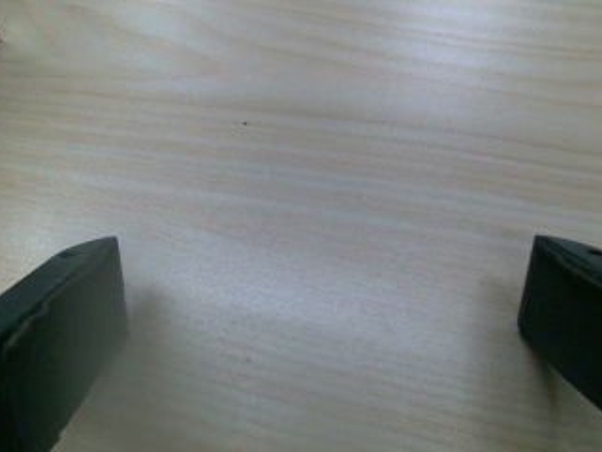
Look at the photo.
Q1. What's the z-distance of the surface at (192, 377) from the camera? Tell me briefly.
A1. Looks like 3.6 in.

Q2. Calculate the distance from the surface at (14, 176) to the surface at (175, 347). Answer in a sentence.
A2. I get 2.8 in.

Q3. Can you tell me which is farther away, the surface at (134, 217) or the surface at (177, 430)? Tell me briefly.
A3. Looks like the surface at (134, 217).

Q4. I want to know how far the surface at (529, 424) is from the camera. Tell me briefly.
A4. 3.6 in.

Q5. is the surface at (175, 347) closer than 7 in to the camera
Answer yes or no.
A5. yes

Q6. How far is the surface at (268, 100) from me, looking through this camera? Tell me briefly.
A6. Depth: 5.1 in.

Q7. Is the surface at (14, 176) in excess of 2 in from the lens? Answer yes or no.
A7. yes

